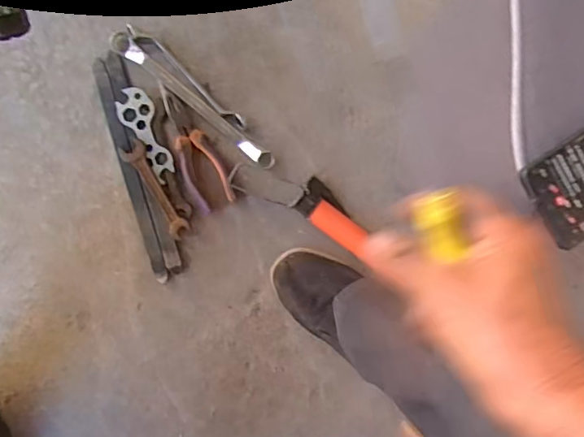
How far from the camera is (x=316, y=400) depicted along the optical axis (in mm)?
749

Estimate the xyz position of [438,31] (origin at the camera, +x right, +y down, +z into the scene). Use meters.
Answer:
(0.191, -0.244, 0.711)

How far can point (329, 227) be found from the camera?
70.7 cm

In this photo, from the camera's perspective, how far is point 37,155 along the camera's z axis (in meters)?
0.666

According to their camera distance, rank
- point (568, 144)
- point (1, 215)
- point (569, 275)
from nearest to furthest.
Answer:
point (568, 144)
point (1, 215)
point (569, 275)

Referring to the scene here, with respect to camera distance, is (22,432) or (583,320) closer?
(22,432)

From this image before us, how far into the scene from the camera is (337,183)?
72.9 cm

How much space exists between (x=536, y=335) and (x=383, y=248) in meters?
0.091

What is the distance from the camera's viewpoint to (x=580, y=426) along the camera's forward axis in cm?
22.8

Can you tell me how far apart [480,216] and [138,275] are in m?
0.517

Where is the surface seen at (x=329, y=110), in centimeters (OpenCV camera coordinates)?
(5.0, -14.4, 72.7)

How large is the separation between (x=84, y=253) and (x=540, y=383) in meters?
0.578

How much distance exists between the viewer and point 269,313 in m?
0.732

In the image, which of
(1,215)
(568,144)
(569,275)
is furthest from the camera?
(569,275)

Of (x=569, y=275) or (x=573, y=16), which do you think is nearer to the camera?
(x=573, y=16)

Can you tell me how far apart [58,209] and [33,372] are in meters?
0.206

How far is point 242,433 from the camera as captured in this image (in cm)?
74.0

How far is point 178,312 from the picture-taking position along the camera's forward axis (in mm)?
710

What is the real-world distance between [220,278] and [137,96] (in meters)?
0.253

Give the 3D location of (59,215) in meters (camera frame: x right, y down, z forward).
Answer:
(-0.286, -0.004, 0.673)

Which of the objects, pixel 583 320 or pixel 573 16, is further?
pixel 583 320

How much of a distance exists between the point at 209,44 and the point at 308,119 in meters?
0.158

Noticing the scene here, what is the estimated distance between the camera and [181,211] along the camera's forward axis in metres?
0.692
